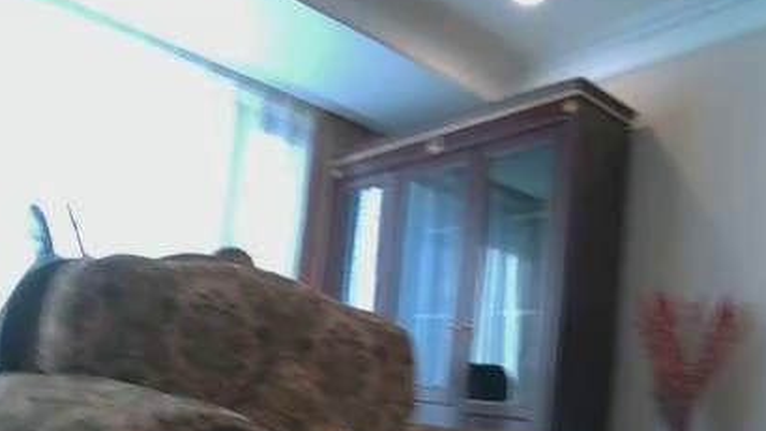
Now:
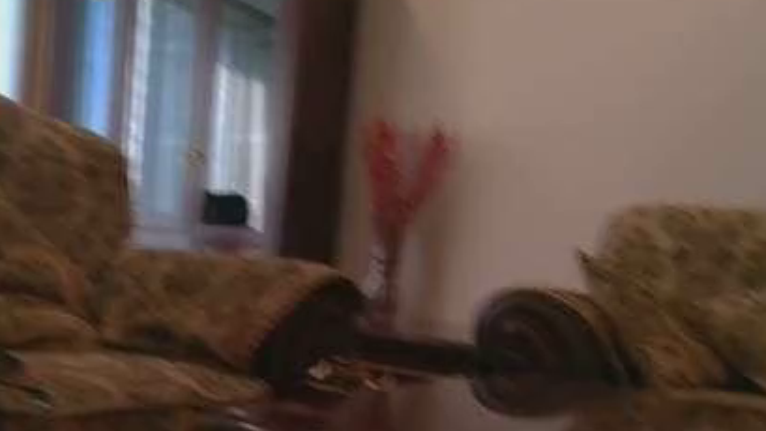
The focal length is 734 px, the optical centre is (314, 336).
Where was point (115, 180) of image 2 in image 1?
[401, 360]
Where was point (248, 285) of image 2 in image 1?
out of view
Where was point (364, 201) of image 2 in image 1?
[640, 375]
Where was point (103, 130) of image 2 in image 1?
[374, 309]
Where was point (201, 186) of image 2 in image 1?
[466, 360]
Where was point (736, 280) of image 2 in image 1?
out of view
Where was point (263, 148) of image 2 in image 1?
[530, 323]
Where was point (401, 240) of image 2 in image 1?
[688, 419]
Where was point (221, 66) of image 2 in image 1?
[487, 246]
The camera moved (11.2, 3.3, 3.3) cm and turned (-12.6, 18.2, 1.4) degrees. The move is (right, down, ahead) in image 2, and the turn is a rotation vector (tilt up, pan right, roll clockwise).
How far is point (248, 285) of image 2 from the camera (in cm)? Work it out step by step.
In image 1: out of view, so can't triangulate
Depth by eye ≈ 149.1 cm
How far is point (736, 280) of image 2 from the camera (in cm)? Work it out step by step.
In image 1: out of view, so can't triangulate
Depth by eye ≈ 193.6 cm
